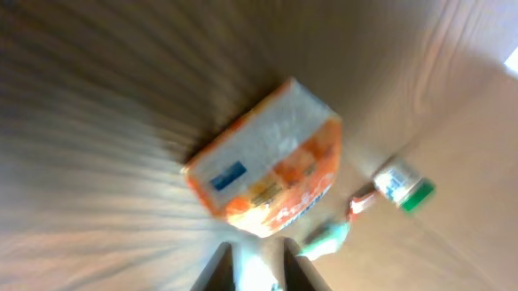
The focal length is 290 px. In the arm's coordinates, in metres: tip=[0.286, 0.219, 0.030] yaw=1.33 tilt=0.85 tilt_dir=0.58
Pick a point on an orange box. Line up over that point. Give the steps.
Orange box: pixel (260, 174)
Spot straight below the gripper: (184, 180)
Error right in the image ≈ 0.018 m
Error up in the image ≈ 0.017 m
Image right, in the arm's axes = (cos(yaw), sin(yaw)) = (cos(1.33), sin(1.33)) = (0.238, 0.971)
Image up, in the arm's axes = (-sin(yaw), cos(yaw)) = (-0.971, 0.238)
Move = error right × image right + error up × image up = 0.018 × (0.238, 0.971) + 0.017 × (-0.971, 0.238) = (-0.012, 0.022) m
New position = tip + move = (0.286, 0.219) + (-0.012, 0.022) = (0.274, 0.241) m
Distance to move = √((-0.012)² + 0.022²) = 0.025 m
Lined up to begin with (within 0.02 m)? 0.025 ≥ 0.02, so no
